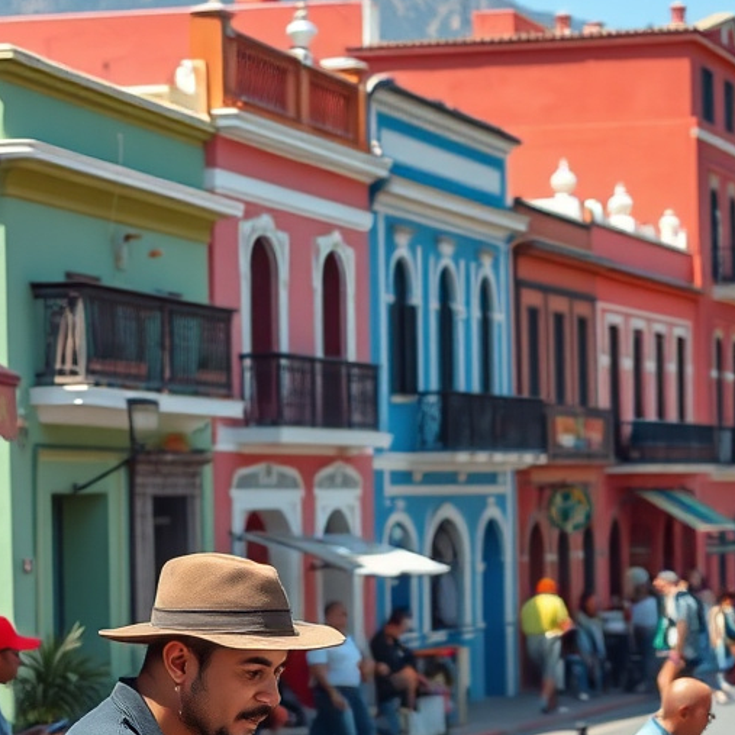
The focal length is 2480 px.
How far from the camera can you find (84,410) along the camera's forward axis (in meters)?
23.2

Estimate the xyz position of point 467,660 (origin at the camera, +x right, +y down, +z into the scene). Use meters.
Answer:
(1.28, 3.75, 31.66)

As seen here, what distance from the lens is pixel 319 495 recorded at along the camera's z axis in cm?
3007

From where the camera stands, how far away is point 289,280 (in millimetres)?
29457

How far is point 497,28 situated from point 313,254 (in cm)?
2124

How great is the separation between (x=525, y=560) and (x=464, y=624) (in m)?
3.31

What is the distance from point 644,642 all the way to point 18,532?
51.7ft

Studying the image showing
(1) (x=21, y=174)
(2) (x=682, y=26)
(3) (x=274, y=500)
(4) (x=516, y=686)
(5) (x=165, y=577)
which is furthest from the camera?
(2) (x=682, y=26)

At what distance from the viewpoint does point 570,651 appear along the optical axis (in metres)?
36.8

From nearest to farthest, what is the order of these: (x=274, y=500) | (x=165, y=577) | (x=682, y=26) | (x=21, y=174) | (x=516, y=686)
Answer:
(x=165, y=577) → (x=21, y=174) → (x=274, y=500) → (x=516, y=686) → (x=682, y=26)

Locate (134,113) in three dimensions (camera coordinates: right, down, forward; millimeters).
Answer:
(-2347, -2547, 25202)

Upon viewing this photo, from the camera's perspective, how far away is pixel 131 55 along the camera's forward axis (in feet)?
103

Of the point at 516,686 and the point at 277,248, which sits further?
the point at 516,686

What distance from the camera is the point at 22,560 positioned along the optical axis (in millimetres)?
22179

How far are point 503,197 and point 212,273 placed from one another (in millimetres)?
11695

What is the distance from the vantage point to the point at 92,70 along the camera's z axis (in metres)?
31.6

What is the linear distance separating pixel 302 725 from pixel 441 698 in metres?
4.81

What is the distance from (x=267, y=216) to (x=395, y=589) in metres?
6.28

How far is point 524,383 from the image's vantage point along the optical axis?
3892 cm

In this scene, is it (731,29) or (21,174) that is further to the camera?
(731,29)

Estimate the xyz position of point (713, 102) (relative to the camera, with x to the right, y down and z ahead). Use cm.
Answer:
(708, -541, 5098)

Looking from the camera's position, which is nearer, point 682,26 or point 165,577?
point 165,577

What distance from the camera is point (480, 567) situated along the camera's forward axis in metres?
36.4
